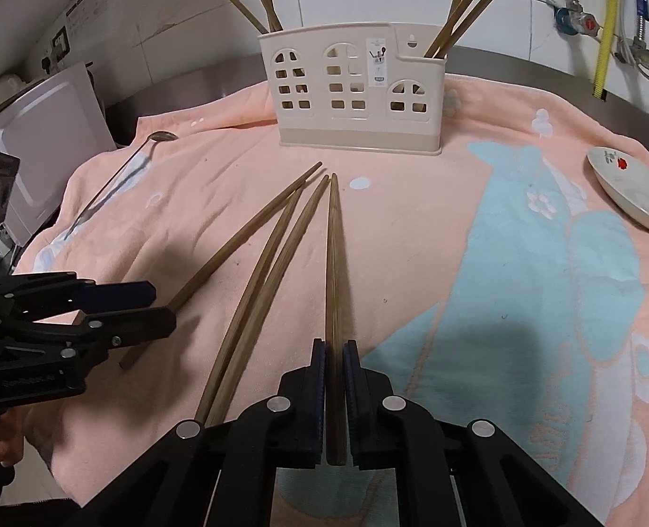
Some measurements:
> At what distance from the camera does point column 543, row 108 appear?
Close to 275 millimeters.
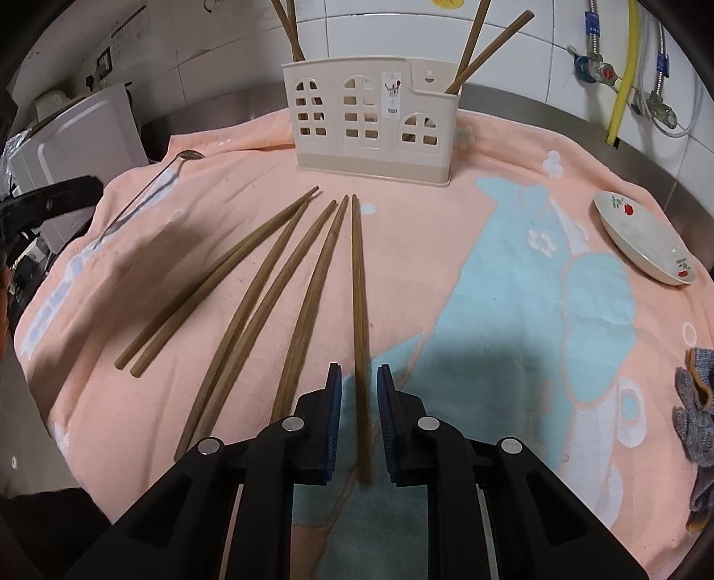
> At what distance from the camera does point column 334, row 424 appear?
Close to 84 millimeters.
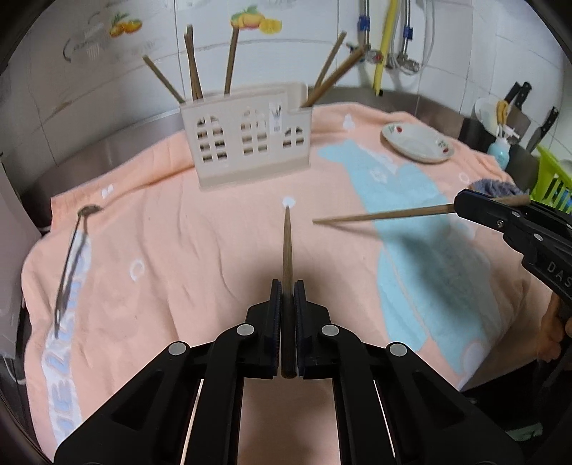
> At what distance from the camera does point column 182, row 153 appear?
Close to 347 millimeters.
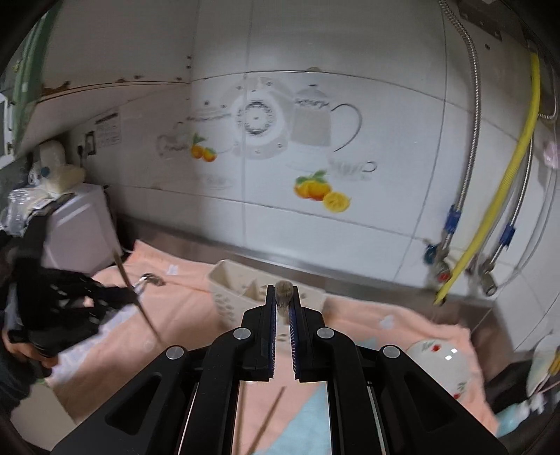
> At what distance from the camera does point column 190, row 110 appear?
Close to 348 millimeters.
